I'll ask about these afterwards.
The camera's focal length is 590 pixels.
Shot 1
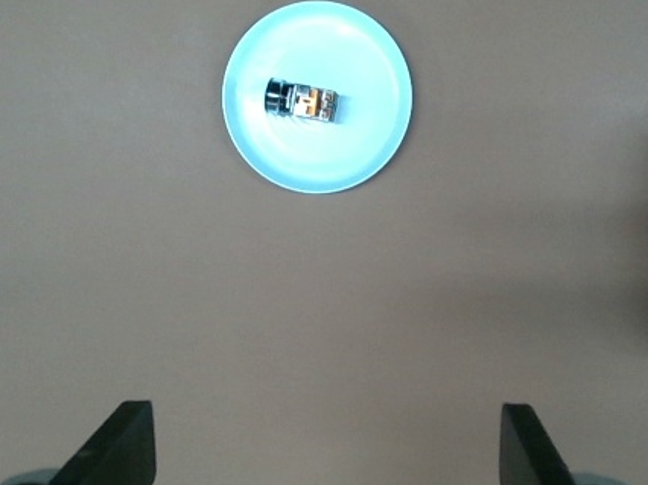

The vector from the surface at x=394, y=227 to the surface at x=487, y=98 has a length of 6 inches.
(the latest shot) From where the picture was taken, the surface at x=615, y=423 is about 24 inches away.
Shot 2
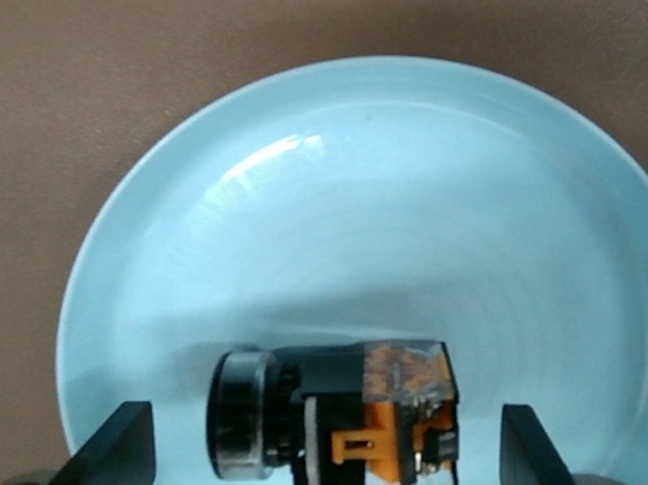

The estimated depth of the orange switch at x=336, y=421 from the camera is 6 inches.
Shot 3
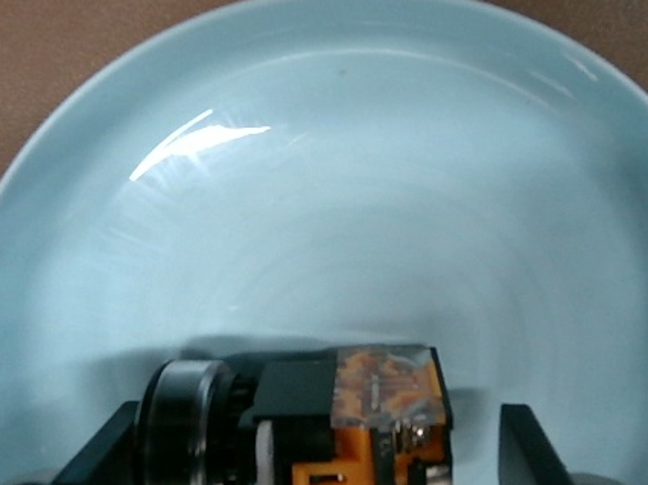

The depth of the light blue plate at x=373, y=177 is 5 inches.
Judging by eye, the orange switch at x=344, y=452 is 5 inches from the camera.
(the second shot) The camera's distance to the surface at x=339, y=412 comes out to 6 inches.
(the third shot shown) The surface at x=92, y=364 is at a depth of 6 inches.
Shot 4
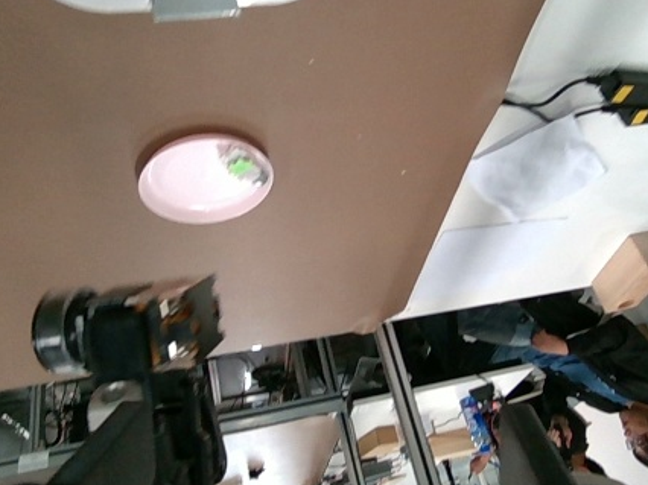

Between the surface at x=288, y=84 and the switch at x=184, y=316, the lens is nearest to the switch at x=184, y=316.
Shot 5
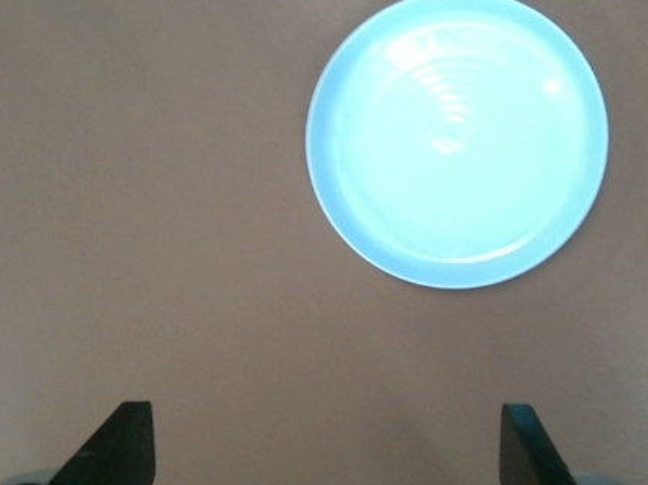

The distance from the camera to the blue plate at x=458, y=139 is 15 inches.
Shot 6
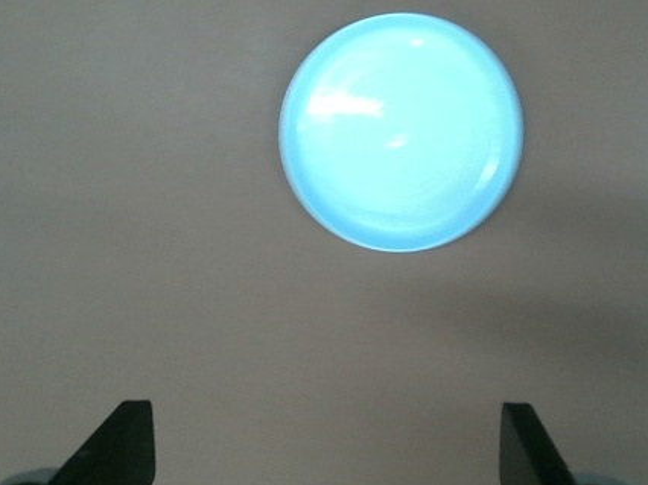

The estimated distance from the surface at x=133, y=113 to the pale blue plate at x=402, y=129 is 9 inches.
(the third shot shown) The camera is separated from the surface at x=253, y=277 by 6 inches.
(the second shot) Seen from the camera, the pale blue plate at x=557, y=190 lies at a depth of 6 inches.
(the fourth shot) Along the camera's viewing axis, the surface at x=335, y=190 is 37 inches out.
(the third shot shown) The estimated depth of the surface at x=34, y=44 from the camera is 5 inches.
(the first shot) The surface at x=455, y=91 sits 23 inches from the camera.
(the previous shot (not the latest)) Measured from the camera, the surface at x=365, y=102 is 15 inches away.
